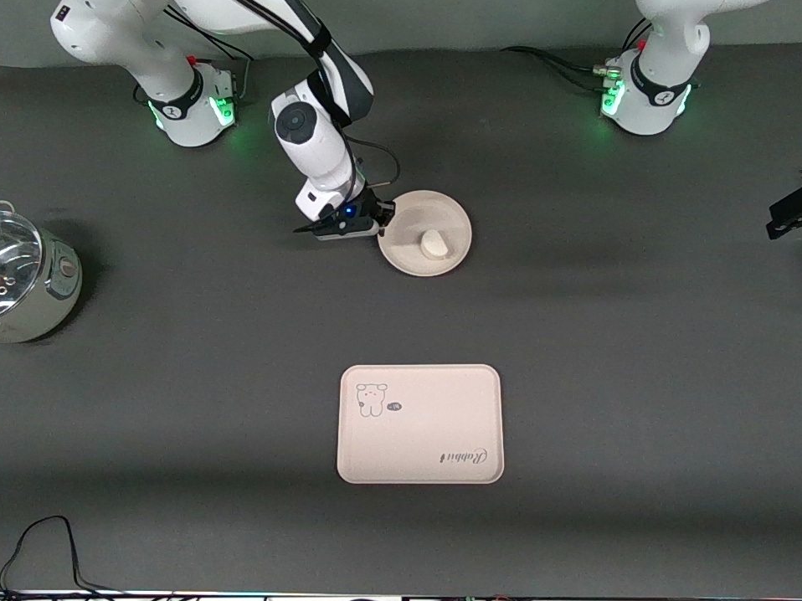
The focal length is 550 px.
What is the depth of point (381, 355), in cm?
107.7
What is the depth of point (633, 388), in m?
1.029
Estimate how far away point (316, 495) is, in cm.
99.0
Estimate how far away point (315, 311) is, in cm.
111.5
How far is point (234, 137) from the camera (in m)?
1.272
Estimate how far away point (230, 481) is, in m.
1.003
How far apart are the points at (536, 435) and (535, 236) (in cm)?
41.2
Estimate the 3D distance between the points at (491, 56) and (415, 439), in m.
0.920
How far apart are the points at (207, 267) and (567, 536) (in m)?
0.877
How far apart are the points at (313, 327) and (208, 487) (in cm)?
35.3
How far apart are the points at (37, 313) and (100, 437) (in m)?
0.269
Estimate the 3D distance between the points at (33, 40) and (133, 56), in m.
0.558
